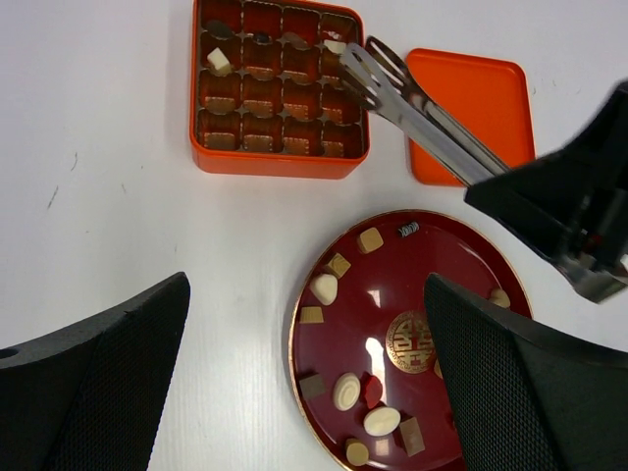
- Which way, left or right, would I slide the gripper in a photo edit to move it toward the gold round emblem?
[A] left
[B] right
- [B]
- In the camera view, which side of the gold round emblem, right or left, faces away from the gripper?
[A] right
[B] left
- [A]
